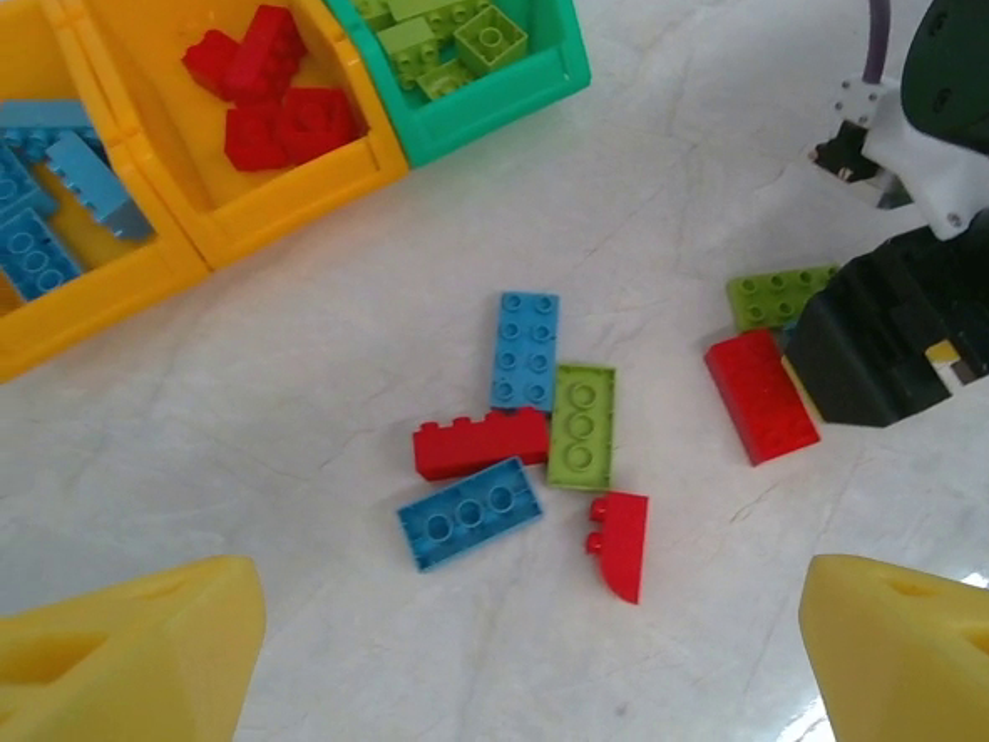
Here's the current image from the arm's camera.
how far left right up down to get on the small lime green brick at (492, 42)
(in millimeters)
Left 20 millimeters, then up 62 millimeters
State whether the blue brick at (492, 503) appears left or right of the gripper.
Left
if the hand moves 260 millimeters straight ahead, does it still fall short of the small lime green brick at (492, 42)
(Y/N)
Y
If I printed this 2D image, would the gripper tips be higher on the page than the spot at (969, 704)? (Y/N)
Y
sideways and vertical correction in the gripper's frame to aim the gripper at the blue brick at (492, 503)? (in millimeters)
Left 16 millimeters, then down 134 millimeters
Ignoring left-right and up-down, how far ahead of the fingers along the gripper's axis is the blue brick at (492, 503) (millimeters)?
About 180 millimeters
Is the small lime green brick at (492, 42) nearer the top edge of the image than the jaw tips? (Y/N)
Y
